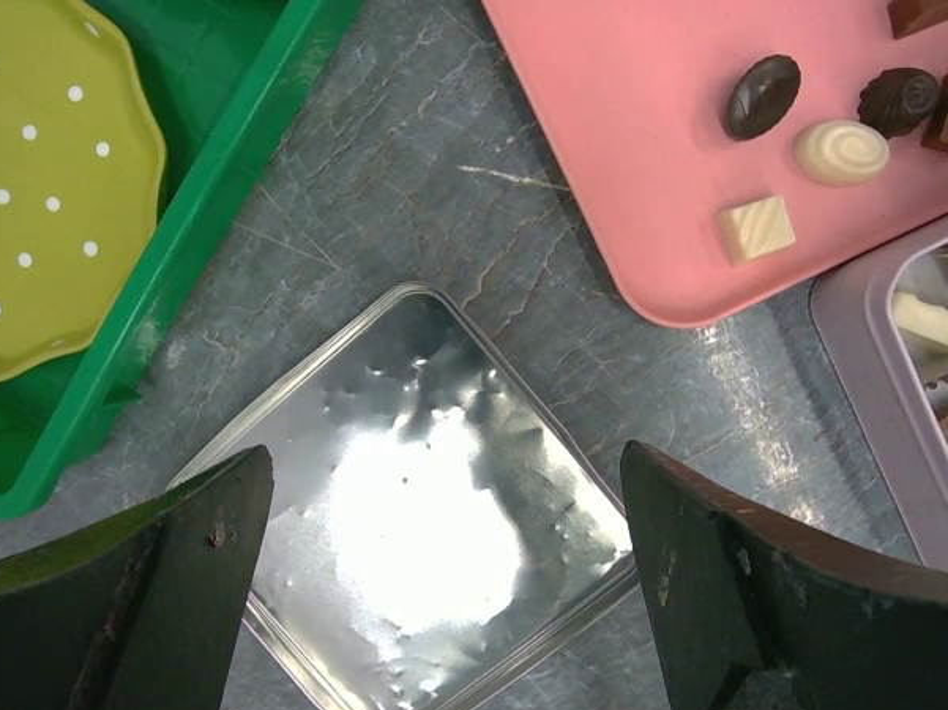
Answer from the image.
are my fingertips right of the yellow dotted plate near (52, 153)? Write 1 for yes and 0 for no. 1
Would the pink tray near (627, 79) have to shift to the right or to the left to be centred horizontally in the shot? left
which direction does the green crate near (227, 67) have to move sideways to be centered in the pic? right
